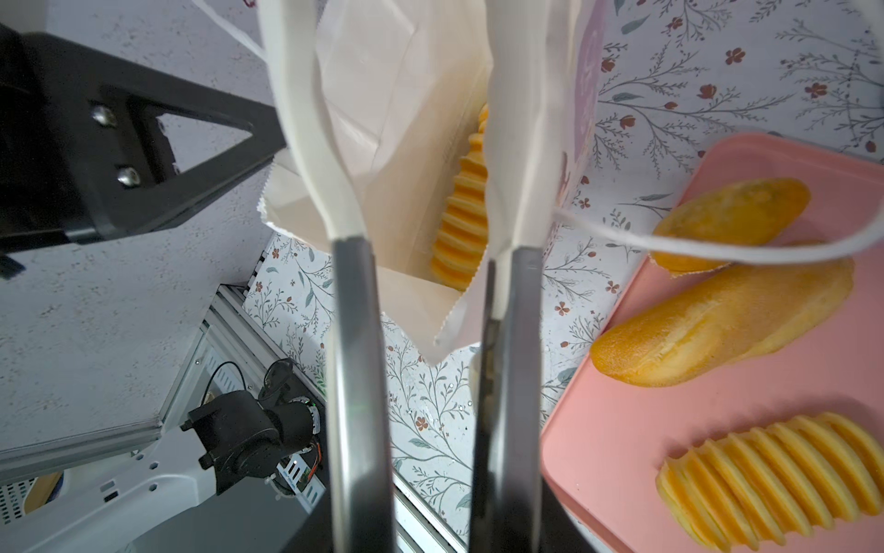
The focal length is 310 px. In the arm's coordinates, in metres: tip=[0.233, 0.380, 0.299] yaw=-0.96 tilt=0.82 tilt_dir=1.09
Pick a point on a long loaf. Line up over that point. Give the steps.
Long loaf: at (718, 331)
Spot straight below the gripper: (435, 445)
Error right in the image ≈ 0.140 m
Error up in the image ≈ 0.039 m
Image right, in the arm's axes = (cos(yaw), sin(yaw)) = (cos(-0.96), sin(-0.96)) = (0.574, -0.819)
Image up, in the arm's axes = (-sin(yaw), cos(yaw)) = (0.819, 0.574)
Move = error right × image right + error up × image up = 0.140 × (0.574, -0.819) + 0.039 × (0.819, 0.574) = (0.112, -0.092) m
Target = tip + move = (0.233, 0.380) + (0.112, -0.092) = (0.345, 0.288) m
Distance to move = √(0.112² + (-0.092)²) = 0.145 m
Lined up before moving (within 0.02 m)? 0.145 ≥ 0.02, so no
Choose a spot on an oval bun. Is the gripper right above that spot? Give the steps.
Oval bun: at (732, 216)
Spot straight below the gripper: (435, 445)
Error right in the image ≈ 0.162 m
Error up in the image ≈ 0.126 m
Image right, in the arm's axes = (cos(yaw), sin(yaw)) = (cos(-0.96), sin(-0.96)) = (0.574, -0.819)
Image up, in the arm's axes = (-sin(yaw), cos(yaw)) = (0.819, 0.574)
Move = error right × image right + error up × image up = 0.162 × (0.574, -0.819) + 0.126 × (0.819, 0.574) = (0.196, -0.060) m
Target = tip + move = (0.233, 0.380) + (0.196, -0.060) = (0.429, 0.320) m
Distance to move = √(0.196² + (-0.060)²) = 0.205 m
Lined up (within 0.02 m)? 0.205 ≥ 0.02, so no
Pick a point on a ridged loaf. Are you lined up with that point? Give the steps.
Ridged loaf: at (775, 473)
Spot straight below the gripper: (435, 445)
Error right in the image ≈ 0.164 m
Error up in the image ≈ -0.060 m
Image right, in the arm's axes = (cos(yaw), sin(yaw)) = (cos(-0.96), sin(-0.96)) = (0.574, -0.819)
Image up, in the arm's axes = (-sin(yaw), cos(yaw)) = (0.819, 0.574)
Move = error right × image right + error up × image up = 0.164 × (0.574, -0.819) + (-0.060) × (0.819, 0.574) = (0.045, -0.169) m
Target = tip + move = (0.233, 0.380) + (0.045, -0.169) = (0.278, 0.211) m
Distance to move = √(0.045² + (-0.169)²) = 0.175 m
Lined up (within 0.02 m)? 0.175 ≥ 0.02, so no
